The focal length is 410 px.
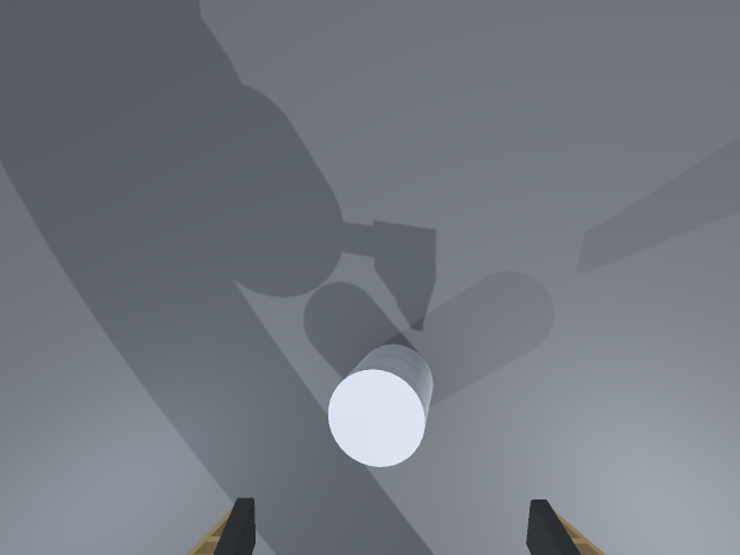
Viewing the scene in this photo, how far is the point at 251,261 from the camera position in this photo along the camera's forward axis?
268 millimetres

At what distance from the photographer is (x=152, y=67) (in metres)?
0.278

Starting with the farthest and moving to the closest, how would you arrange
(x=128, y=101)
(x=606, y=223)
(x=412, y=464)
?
(x=128, y=101) → (x=412, y=464) → (x=606, y=223)

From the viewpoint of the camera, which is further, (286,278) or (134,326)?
(134,326)

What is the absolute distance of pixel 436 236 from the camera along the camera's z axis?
24.2 cm

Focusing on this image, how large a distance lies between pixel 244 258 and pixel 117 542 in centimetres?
23.6

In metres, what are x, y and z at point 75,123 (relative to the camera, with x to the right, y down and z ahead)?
(-0.212, -0.111, 0.293)

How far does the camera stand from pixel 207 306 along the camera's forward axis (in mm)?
277

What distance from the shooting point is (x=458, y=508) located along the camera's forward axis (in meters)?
0.247

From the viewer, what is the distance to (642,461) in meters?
0.224

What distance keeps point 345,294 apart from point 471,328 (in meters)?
0.079

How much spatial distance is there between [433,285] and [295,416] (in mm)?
125

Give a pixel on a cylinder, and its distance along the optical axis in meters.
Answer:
(382,406), 0.193 meters

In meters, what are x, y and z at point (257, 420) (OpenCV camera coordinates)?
(-0.075, 0.096, 0.273)

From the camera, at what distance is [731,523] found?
0.708 feet

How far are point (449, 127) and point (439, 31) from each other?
0.182 ft

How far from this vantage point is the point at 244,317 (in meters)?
0.271

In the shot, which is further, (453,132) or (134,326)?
(134,326)
